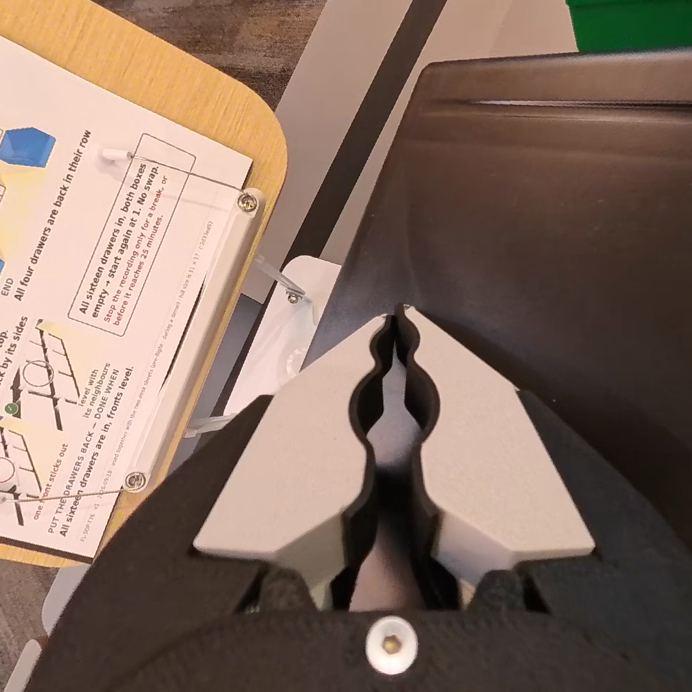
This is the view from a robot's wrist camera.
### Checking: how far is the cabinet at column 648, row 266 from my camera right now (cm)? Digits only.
10.6

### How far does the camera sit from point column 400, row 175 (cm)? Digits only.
16.5

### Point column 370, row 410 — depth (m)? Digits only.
0.105

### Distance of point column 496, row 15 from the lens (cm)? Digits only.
41.3

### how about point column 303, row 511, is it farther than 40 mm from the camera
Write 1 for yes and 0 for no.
1

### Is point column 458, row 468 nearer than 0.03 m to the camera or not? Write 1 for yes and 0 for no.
0

